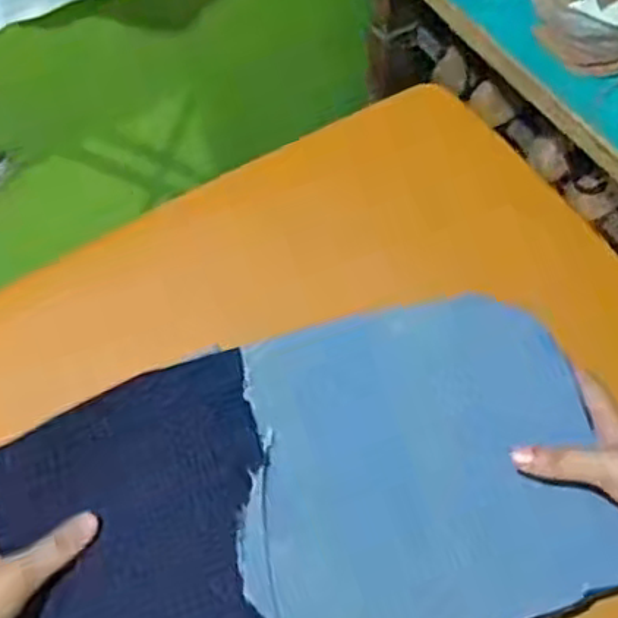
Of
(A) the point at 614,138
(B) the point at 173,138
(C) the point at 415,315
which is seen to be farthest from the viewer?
(B) the point at 173,138

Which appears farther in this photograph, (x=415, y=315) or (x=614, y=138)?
(x=614, y=138)

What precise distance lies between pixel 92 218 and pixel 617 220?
0.690 m

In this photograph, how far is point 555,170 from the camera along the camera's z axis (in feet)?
3.325

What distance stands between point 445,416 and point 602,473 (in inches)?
3.84

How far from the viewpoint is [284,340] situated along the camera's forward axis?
557mm

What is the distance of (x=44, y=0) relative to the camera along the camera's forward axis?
82.3 centimetres

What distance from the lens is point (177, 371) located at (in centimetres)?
56.7

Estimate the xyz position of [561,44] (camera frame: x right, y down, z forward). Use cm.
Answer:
(25.2, -26.5, 82.9)

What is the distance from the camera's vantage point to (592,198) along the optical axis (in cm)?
97.1

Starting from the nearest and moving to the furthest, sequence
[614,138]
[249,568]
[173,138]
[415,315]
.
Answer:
[249,568], [415,315], [614,138], [173,138]

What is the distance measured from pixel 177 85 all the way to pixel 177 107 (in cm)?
3.8

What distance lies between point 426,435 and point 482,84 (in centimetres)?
60.7

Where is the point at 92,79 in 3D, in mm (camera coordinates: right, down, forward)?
(-267, -284, 1017)

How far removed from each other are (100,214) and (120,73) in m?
0.222

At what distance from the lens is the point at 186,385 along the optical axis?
0.560 m

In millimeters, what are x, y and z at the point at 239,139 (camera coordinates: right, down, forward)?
(-102, -248, 1214)

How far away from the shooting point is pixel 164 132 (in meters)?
1.160

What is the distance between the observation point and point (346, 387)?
54.4cm

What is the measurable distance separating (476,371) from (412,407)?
0.047m

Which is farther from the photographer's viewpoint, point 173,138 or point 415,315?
point 173,138

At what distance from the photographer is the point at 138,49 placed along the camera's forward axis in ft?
3.346
